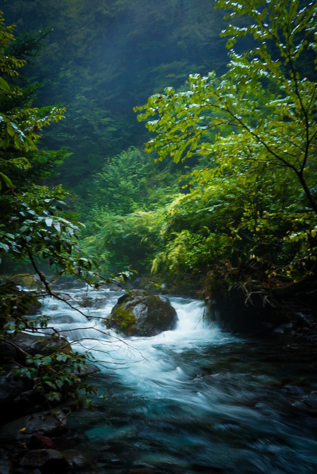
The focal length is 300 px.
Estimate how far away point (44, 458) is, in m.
2.369
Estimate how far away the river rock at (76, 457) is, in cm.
256.4
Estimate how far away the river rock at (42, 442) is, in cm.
256.4
